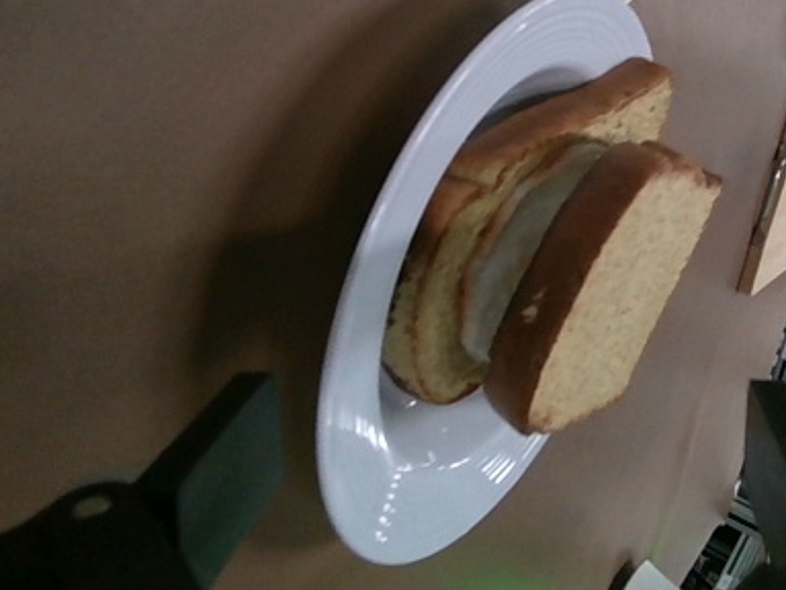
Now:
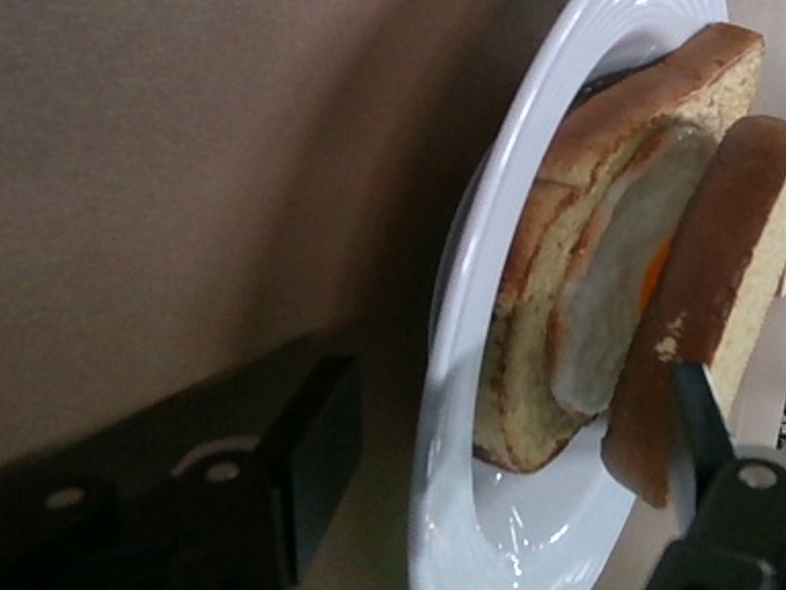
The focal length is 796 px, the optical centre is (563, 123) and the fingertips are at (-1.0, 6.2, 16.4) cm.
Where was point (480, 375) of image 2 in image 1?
[388, 319]
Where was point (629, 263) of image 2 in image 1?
[528, 247]
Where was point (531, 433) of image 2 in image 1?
[441, 372]
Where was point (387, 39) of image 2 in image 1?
[340, 67]
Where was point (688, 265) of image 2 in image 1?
[553, 253]
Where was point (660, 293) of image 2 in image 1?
[530, 272]
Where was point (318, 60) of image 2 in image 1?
[280, 83]
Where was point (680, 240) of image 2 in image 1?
[550, 234]
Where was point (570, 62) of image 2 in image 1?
[475, 92]
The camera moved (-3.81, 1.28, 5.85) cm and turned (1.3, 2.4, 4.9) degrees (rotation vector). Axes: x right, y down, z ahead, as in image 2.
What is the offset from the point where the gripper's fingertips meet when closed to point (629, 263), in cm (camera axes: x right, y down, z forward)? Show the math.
In image 1: (528, 247)
Lens distortion: small
With the camera's turn undone = (528, 247) rotated by (-1.3, -2.4, -4.9) degrees = (506, 270)
Shift in x = 506 - 629 = -123 px
Pixels from centre = 506 - 563 = -57 px
Depth = (focal length * move right - pixels from centre * move ahead) / shift = (796 * (-3.81) - (-57) * 5.85) / (-123) = (-3032.76 - (-333.45)) / (-123) = -2699.31 / (-123) = 21.9 cm
Right of the camera = (x - centre x) * depth / focal length = (629 - 563) * 21.9 / 796 = 1.8 cm
Down from the camera = (y - centre y) * depth / focal length = (263 - 123) * 21.9 / 796 = 3.9 cm
From the fingertips = (right, down, depth) - fingertips = (1.8, 3.9, 21.9) - (-1.0, 6.2, 16.4) = (2.8, -2.3, 5.5) cm
Between the fingers? no
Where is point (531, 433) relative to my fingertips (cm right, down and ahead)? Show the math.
In image 1: (441, 372)
Lens distortion: small
With the camera's turn undone = (441, 372) rotated by (-1.3, -2.4, -4.9) degrees = (429, 405)
Shift in x = 429 - 531 = -102 px
Pixels from centre = 429 - 563 = -134 px
Depth = (focal length * move right - pixels from centre * move ahead) / shift = (796 * (-3.81) - (-134) * 5.85) / (-102) = (-3032.76 - (-783.9)) / (-102) = -2248.86 / (-102) = 22.0 cm
Right of the camera = (x - centre x) * depth / focal length = (531 - 563) * 22.0 / 796 = -0.9 cm
Down from the camera = (y - centre y) * depth / focal length = (433 - 123) * 22.0 / 796 = 8.6 cm
From the fingertips = (right, down, depth) - fingertips = (-0.9, 8.6, 22.0) - (-1.0, 6.2, 16.4) = (0.1, 2.4, 5.6) cm
Between the fingers? no
